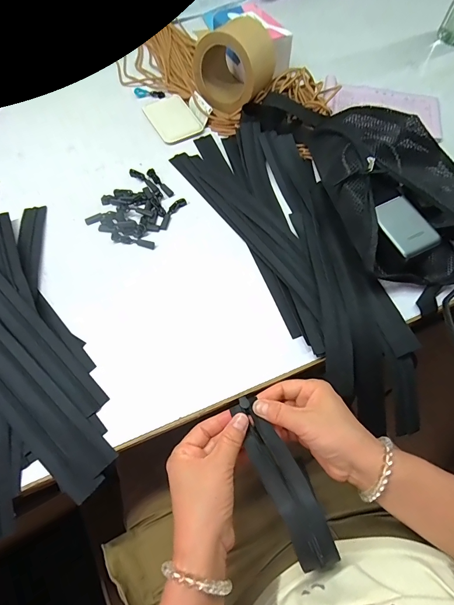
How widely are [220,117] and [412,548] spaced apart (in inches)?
23.13

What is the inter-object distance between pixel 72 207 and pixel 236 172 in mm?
237

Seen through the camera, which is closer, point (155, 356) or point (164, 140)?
point (155, 356)

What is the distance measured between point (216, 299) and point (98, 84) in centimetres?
47.1

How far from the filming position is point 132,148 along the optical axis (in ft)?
1.686

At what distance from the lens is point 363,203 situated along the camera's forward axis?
0.394m

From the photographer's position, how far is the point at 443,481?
0.946 feet

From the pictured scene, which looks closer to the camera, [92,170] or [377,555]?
[377,555]

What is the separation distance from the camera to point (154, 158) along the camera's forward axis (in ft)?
1.641

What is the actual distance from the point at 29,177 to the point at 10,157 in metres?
0.059

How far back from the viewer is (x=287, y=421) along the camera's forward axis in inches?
12.69

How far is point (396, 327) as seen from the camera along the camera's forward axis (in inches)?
14.68

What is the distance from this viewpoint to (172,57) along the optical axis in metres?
0.603

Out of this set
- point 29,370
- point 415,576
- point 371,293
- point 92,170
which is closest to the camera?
point 415,576

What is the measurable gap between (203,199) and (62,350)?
26.5cm

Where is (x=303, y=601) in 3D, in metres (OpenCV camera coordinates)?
(0.061, 0.239, 0.264)

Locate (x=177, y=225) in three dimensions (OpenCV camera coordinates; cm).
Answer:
(-6.8, -10.4, 44.7)

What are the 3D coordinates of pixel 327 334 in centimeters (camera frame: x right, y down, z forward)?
(11.3, 3.6, 37.2)

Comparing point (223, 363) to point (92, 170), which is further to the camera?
point (92, 170)

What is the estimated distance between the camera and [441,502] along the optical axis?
279mm

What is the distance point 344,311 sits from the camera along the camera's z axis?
38.1 centimetres

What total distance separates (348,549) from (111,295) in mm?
355

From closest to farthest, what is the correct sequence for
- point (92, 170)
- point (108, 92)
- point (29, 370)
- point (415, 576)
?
point (415, 576)
point (29, 370)
point (92, 170)
point (108, 92)
